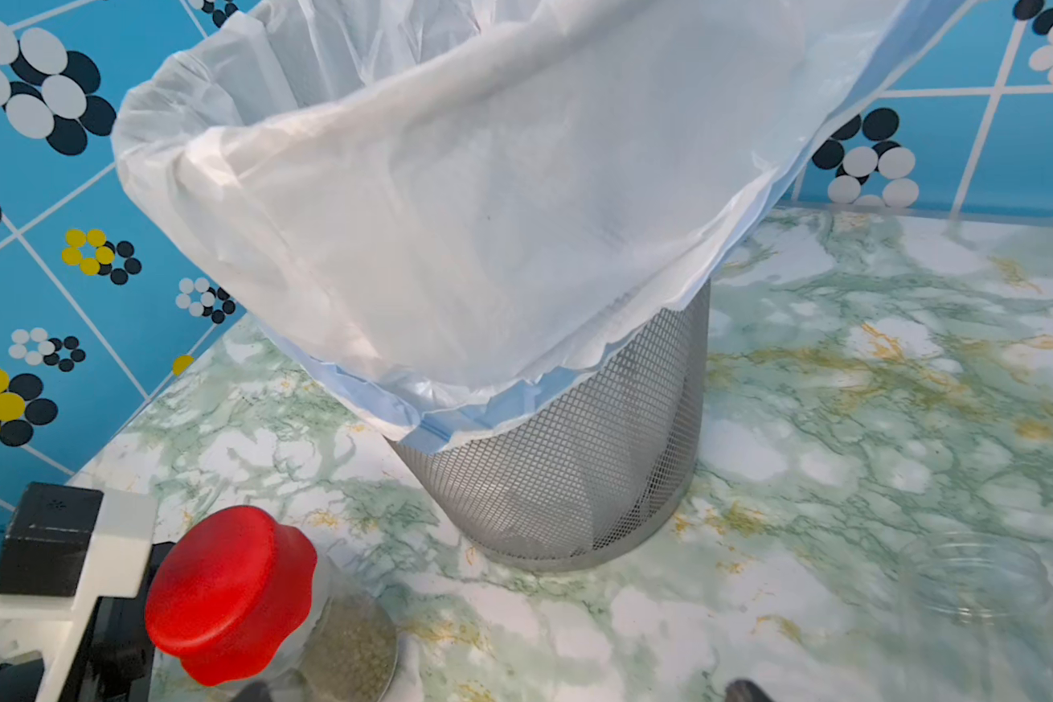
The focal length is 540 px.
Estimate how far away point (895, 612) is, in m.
0.271
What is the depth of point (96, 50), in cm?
52.6
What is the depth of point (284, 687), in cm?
25.2
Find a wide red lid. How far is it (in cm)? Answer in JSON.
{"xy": [229, 594], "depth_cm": 23.0}
